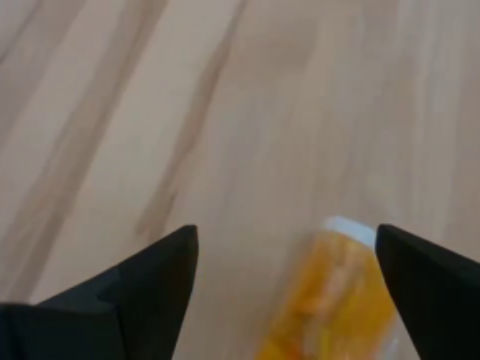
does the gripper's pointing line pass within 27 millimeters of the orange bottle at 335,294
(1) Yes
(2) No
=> 2
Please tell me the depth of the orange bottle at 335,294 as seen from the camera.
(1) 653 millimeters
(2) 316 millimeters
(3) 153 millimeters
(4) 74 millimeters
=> 3
